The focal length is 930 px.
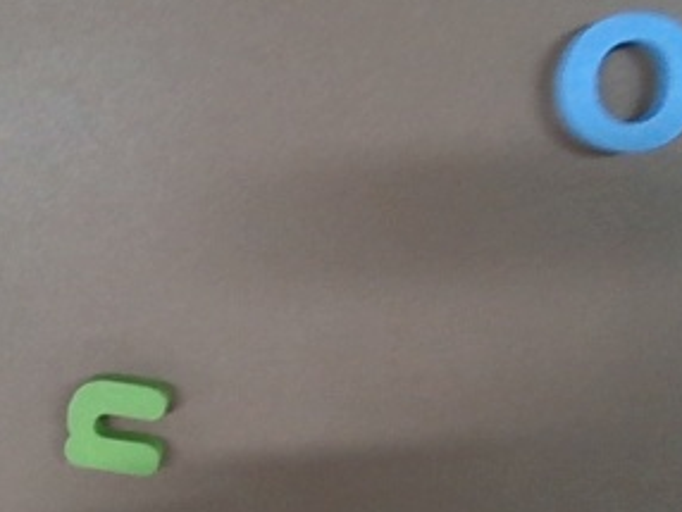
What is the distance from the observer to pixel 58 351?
231 millimetres

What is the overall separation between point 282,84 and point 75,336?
0.270 feet

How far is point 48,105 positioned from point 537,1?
0.122 m

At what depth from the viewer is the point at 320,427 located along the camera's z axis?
9.33 inches

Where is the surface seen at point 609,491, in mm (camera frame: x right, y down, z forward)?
(69, 61, 243)

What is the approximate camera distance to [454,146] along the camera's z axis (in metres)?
0.232

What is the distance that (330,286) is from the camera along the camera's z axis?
23.4 centimetres

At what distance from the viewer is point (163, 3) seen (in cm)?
22.5

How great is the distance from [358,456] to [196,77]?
104 millimetres

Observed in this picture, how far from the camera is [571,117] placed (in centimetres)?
22.7

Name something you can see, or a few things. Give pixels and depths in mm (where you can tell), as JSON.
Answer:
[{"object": "blue ring letter", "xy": [630, 82]}, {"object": "small green letter", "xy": [91, 422], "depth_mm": 228}]

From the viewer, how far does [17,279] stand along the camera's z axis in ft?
0.751

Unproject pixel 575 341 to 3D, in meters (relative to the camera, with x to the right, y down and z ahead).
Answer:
(0.059, 0.022, 0.239)

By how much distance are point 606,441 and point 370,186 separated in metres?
0.089

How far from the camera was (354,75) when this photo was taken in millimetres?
229
